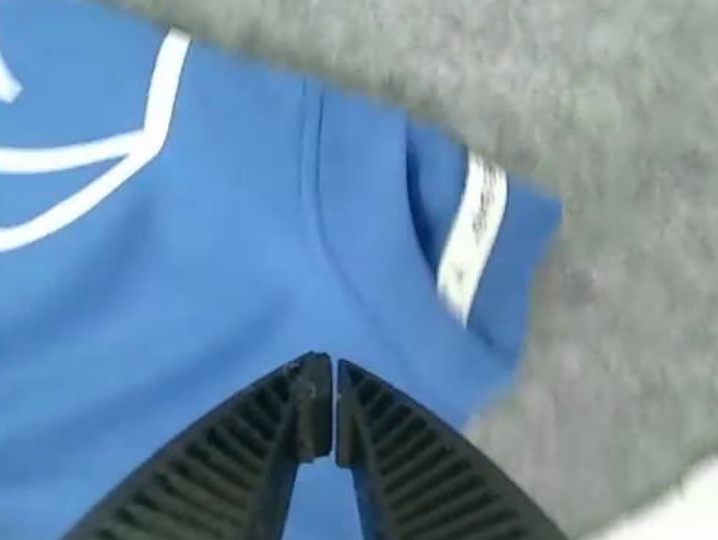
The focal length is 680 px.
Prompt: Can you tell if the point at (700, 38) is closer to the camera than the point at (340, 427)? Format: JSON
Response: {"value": false}

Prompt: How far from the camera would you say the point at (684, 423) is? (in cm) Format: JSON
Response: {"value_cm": 20.6}

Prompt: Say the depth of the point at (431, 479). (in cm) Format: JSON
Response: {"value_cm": 10.0}

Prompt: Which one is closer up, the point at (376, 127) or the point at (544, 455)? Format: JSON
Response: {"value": "point at (376, 127)"}

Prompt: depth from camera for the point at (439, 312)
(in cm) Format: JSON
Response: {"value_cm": 17.4}

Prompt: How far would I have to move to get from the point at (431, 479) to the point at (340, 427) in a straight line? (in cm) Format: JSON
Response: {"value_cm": 2.7}

